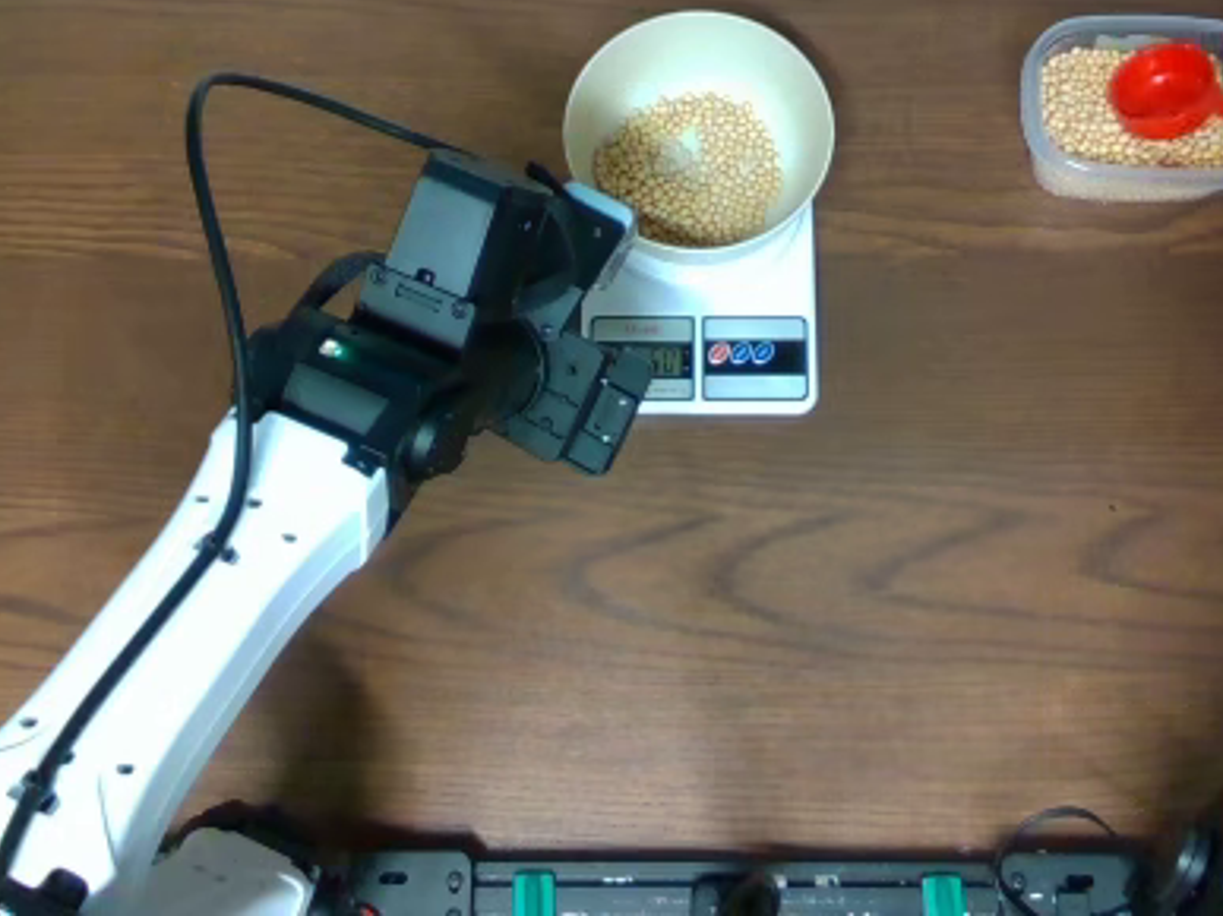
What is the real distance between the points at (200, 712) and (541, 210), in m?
0.251
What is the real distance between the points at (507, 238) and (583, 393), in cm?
12.3
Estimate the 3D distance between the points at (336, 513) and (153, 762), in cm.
10.5
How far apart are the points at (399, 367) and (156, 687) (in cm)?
15.0
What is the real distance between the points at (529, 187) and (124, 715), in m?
0.264
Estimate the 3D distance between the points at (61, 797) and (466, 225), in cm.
26.2
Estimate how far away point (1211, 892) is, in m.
0.687
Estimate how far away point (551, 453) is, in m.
0.710
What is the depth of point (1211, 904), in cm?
68.1
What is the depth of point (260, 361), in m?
0.540
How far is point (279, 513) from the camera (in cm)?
49.9
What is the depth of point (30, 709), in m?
0.445
